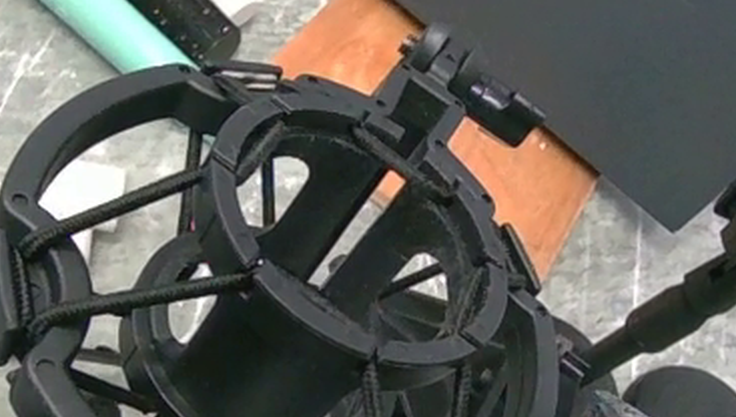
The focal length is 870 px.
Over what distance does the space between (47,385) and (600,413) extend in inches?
3.18

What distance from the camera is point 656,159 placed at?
0.573 m

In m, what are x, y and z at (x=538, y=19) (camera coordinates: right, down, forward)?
(0.109, -0.119, 0.565)

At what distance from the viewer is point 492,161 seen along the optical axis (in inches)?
22.83

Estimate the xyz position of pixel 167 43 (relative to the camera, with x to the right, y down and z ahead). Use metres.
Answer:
(-0.115, -0.094, 0.513)

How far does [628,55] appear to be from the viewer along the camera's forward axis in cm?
55.1

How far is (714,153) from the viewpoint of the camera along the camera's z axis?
55.4 cm

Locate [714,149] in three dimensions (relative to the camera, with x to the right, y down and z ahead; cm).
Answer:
(22.2, -3.7, 55.3)

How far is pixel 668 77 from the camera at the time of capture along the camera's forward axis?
545 mm

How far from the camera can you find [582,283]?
0.574 metres

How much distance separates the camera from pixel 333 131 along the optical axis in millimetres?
159

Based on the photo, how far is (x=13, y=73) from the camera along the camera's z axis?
1.634ft

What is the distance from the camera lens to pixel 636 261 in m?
0.601
